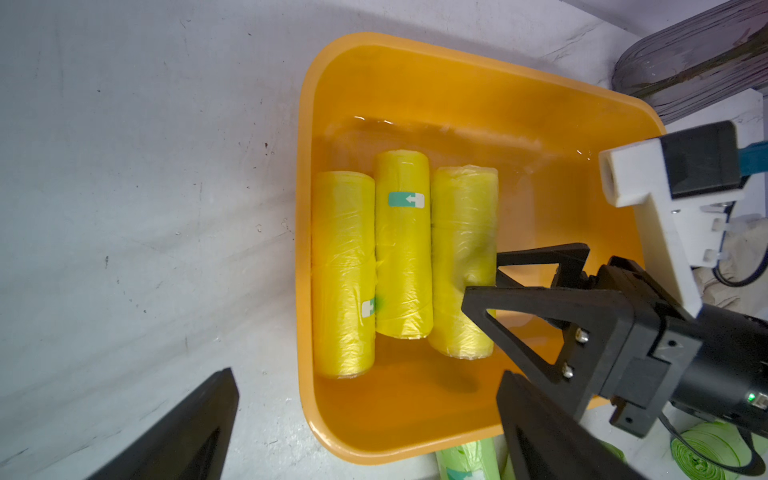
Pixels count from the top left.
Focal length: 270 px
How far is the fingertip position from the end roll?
~3 in
